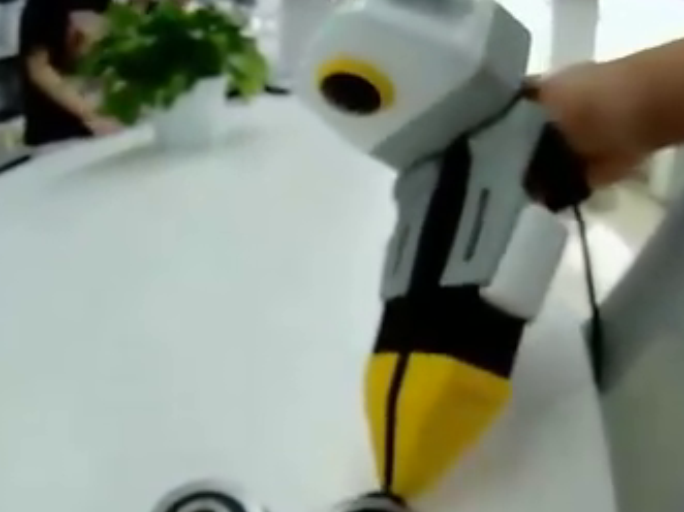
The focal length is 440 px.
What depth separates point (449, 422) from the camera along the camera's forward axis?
0.388ft

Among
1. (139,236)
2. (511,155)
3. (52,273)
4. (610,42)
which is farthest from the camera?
(610,42)

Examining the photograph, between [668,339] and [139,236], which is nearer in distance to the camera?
[668,339]

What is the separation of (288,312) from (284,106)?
4.139 ft

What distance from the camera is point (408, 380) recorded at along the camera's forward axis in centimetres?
12.9

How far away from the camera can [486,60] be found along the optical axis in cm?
12.4

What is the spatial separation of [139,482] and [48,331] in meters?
0.16

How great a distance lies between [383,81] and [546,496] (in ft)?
0.54

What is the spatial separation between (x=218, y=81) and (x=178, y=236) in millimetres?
472

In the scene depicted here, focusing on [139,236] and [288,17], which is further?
[288,17]

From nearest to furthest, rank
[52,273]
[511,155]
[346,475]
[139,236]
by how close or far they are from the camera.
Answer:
[511,155] < [346,475] < [52,273] < [139,236]

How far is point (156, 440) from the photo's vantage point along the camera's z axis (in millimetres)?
169

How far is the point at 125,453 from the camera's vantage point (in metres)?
0.16

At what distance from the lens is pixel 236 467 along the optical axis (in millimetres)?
158

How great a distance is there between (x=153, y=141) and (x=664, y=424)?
1001 millimetres

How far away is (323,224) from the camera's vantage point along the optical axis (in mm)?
395

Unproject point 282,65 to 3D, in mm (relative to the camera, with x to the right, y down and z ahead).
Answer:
(-692, -2224, 4722)

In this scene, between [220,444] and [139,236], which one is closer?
[220,444]

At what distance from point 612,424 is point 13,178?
111.0 cm

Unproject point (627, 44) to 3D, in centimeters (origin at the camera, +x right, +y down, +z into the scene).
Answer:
(308.2, -255.1, 377.7)

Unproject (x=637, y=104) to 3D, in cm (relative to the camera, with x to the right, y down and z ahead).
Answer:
(12.4, -7.2, 15.2)

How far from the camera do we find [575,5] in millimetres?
3881

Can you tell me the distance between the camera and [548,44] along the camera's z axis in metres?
4.18
